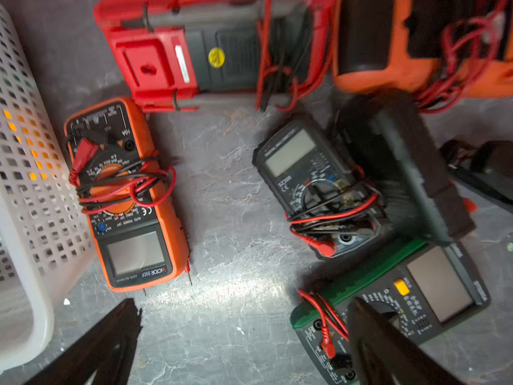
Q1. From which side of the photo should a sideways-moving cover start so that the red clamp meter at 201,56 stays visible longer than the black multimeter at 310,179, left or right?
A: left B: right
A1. B

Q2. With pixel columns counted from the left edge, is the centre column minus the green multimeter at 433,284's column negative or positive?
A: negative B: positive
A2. A

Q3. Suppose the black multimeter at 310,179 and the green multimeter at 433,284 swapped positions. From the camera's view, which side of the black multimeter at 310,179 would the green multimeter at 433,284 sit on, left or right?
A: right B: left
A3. B

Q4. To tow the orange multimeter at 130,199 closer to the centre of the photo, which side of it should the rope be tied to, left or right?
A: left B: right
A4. B

